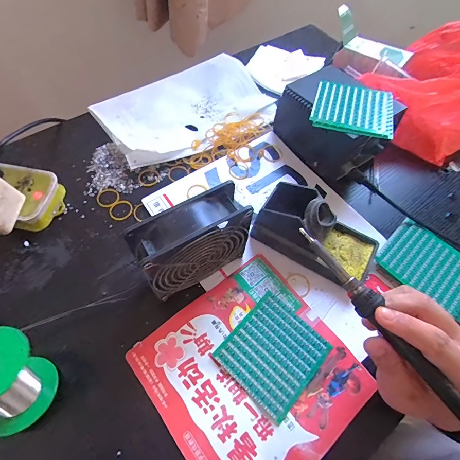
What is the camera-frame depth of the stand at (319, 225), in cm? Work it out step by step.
Edges: (265, 203), (373, 264)
Actual size across the line of sight ≈ 15.3 cm
Size in the image = √((373 - 265)² + (264 - 203)²) = 124 px
Focal length ≈ 300 px
Distance = focal length × actual size / size in the image = 300 × 15.3 / 124 = 37.0 cm
